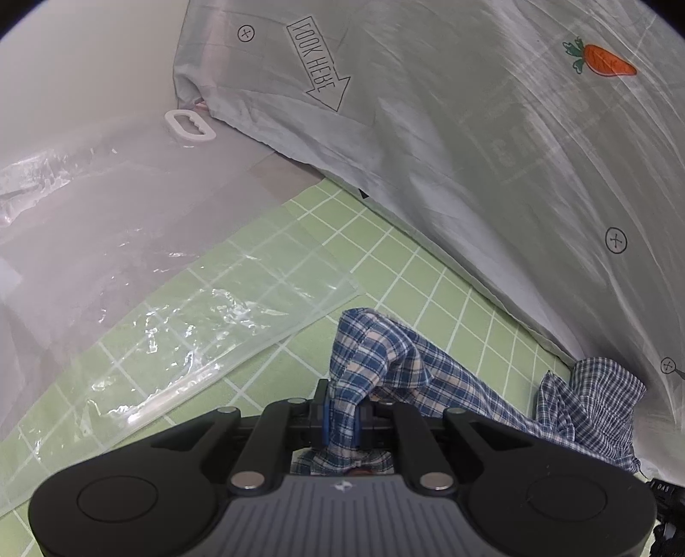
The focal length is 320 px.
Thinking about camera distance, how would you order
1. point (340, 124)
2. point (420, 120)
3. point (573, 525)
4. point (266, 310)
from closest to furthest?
1. point (573, 525)
2. point (266, 310)
3. point (420, 120)
4. point (340, 124)

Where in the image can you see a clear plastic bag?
[201,330]

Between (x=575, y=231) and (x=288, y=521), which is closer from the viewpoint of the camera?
(x=288, y=521)

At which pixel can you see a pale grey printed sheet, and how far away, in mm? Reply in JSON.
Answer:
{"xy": [492, 142], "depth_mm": 255}

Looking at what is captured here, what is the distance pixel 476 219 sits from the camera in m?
0.317

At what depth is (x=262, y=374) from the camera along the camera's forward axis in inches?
8.38

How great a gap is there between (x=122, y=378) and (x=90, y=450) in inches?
2.16

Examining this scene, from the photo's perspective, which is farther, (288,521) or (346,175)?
(346,175)

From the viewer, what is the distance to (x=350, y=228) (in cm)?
33.0

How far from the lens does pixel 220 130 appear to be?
36.0 centimetres

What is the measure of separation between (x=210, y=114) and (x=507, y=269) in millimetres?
449

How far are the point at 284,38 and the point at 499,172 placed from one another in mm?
309

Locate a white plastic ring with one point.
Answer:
(189, 127)

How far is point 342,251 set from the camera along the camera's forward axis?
306 mm

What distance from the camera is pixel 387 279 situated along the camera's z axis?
306 mm

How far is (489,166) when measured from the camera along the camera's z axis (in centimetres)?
27.4

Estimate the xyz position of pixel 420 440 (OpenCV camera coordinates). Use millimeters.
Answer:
(21, 34, 77)

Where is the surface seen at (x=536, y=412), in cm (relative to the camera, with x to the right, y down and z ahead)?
(20.5, 10.7, 27.6)

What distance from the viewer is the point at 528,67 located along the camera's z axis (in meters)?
0.182

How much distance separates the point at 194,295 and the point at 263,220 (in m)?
0.108

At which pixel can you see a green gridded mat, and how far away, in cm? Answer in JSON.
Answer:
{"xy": [397, 274], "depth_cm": 31.5}
